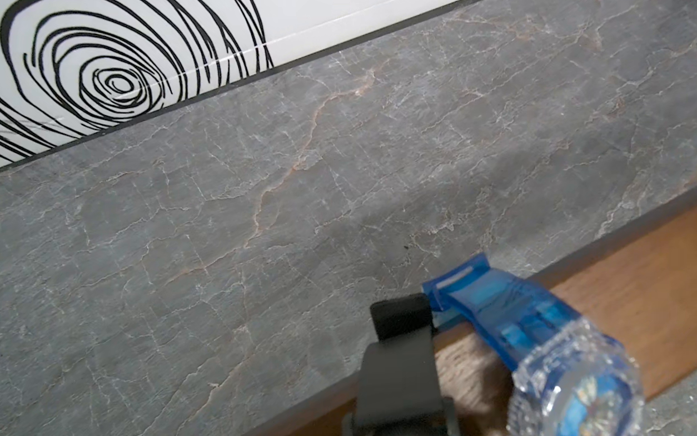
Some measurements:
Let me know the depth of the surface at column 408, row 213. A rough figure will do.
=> approximately 307 mm
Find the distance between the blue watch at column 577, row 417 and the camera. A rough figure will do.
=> approximately 79 mm
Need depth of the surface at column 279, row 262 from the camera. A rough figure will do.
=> approximately 310 mm
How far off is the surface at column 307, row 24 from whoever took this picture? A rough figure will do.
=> approximately 435 mm
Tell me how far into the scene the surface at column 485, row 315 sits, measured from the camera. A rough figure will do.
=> approximately 95 mm
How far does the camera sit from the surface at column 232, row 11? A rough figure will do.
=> approximately 409 mm
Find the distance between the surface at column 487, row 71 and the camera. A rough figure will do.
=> approximately 365 mm
